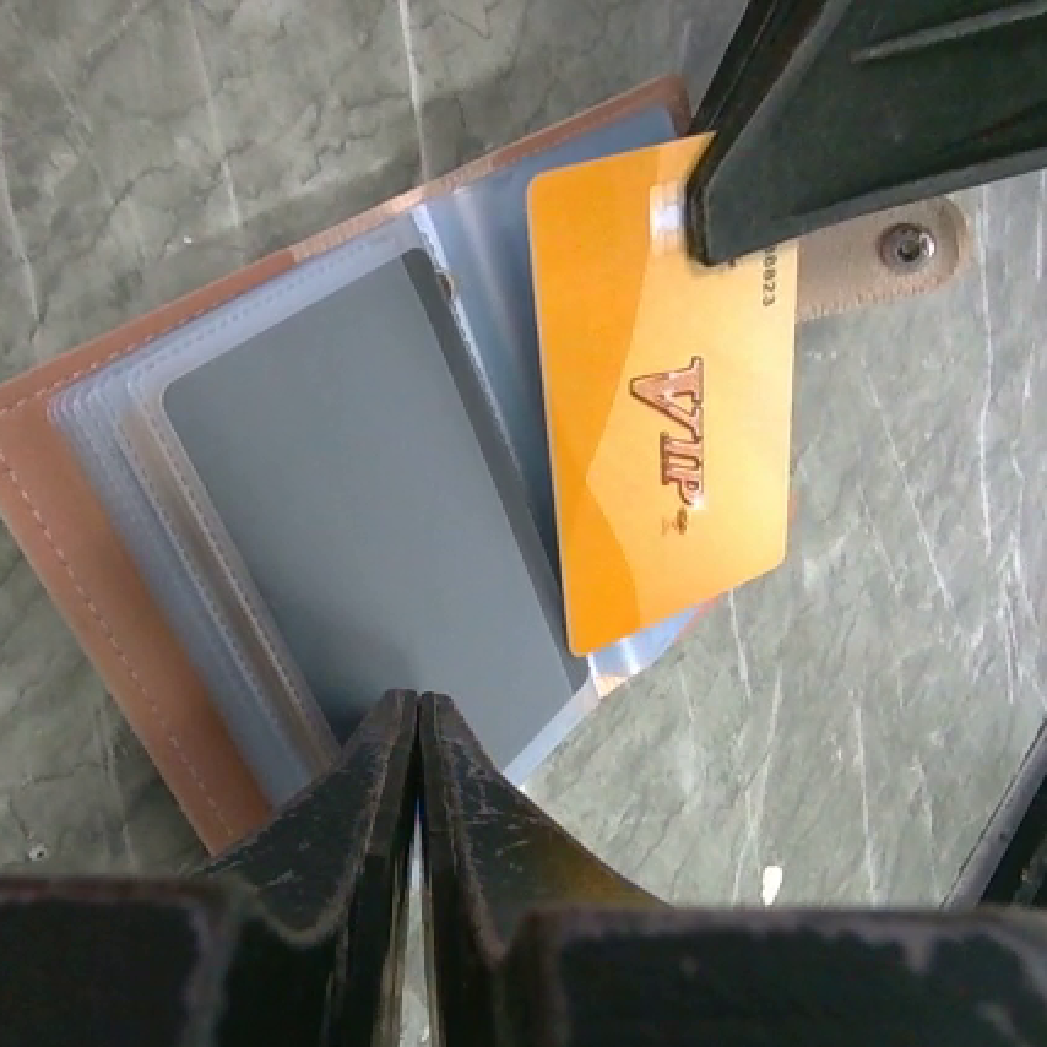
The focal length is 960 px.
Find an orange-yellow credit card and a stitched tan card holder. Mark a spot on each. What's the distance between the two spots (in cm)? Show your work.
Orange-yellow credit card: at (665, 354), depth ≈ 16.1 cm
Stitched tan card holder: at (28, 472), depth ≈ 12.1 cm
Gap across the image ≈ 9.4 cm
Depth gap = 16.1 - 12.1 = 4.0 cm
Total distance = √(gap across the image² + depth gap²) = √(9.4² + 4.0²) = 10.2 cm
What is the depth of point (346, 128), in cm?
16.4
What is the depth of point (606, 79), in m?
0.20
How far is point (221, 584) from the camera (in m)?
0.13
